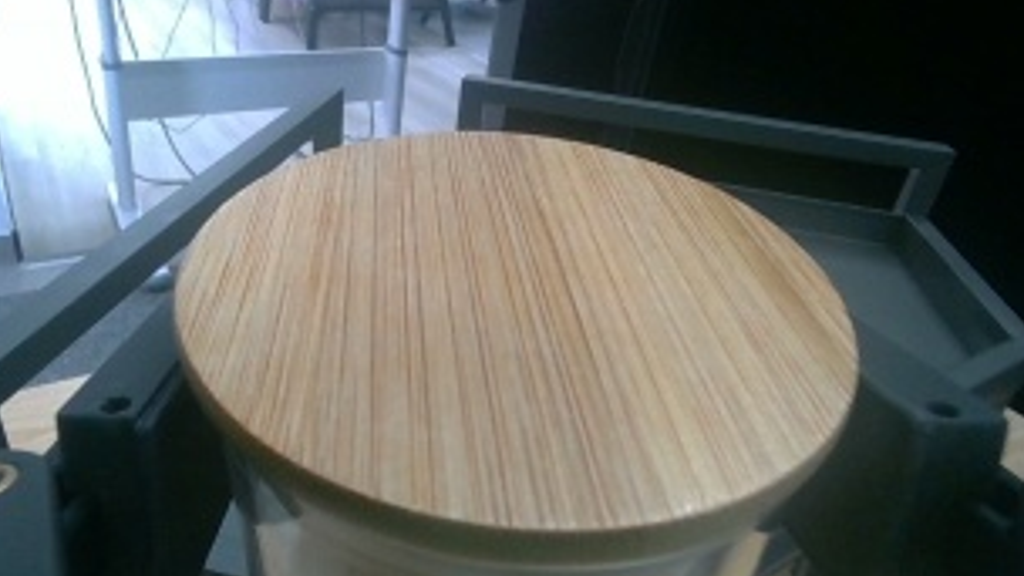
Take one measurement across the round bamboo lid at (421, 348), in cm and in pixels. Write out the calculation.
Physical span ≈ 5.4 cm
Opposite edges: (183, 348), (853, 348)
Span in the image = 853 - 183 = 670 px
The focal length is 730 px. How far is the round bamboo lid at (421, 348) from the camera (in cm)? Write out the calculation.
Distance from the camera = focal length × physical span / span in the image = 730 × 5.4 / 670 = 5.9 cm
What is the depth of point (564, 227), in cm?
7.3
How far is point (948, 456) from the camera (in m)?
0.065
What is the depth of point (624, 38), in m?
1.514
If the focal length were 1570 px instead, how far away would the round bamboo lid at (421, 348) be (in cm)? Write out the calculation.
Distance from the camera = focal length × physical span / span in the image = 1570 × 5.4 / 670 = 12.7 cm
